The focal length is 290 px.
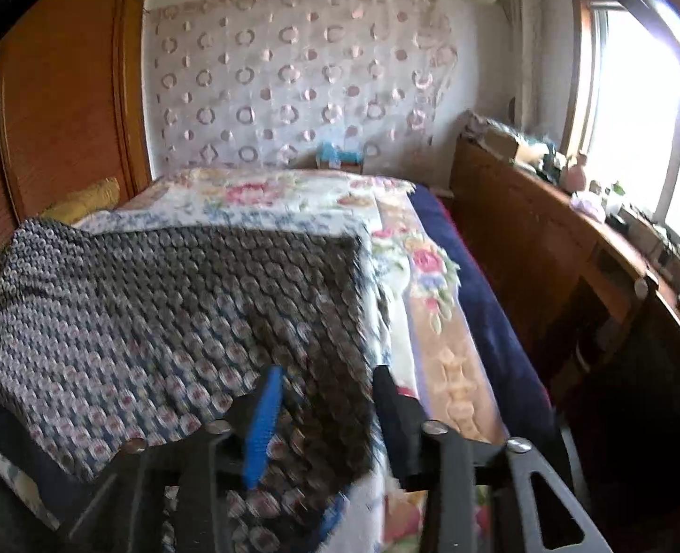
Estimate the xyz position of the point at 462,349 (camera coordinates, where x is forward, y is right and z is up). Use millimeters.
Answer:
(628, 291, -166)

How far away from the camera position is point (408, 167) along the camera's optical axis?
198.2cm

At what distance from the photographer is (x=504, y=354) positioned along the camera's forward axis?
61.4 cm

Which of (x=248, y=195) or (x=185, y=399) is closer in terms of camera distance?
(x=185, y=399)

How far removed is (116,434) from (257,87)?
206.1 cm

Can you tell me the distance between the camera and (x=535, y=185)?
1.095m

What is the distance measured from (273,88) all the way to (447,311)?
179.4 centimetres

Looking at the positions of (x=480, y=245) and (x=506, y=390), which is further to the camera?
(x=480, y=245)

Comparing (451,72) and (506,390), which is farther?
(451,72)

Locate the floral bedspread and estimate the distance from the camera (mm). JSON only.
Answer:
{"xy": [258, 200], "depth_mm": 1187}

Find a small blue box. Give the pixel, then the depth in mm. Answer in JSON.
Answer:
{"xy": [337, 156], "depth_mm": 1851}

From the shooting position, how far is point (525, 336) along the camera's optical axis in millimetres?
1118

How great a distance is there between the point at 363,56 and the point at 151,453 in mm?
2106

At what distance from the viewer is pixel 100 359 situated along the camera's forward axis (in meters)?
0.245

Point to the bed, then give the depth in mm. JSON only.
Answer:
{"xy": [422, 280], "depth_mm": 829}

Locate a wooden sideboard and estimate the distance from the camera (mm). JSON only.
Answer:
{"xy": [539, 243], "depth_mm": 1076}

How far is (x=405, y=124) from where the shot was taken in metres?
1.796

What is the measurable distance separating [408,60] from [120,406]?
2.154 m

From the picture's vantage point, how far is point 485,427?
0.464 metres

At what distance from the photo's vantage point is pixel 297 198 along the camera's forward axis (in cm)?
121.6

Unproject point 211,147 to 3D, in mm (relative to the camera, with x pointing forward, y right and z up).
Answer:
(1854, -930, 974)
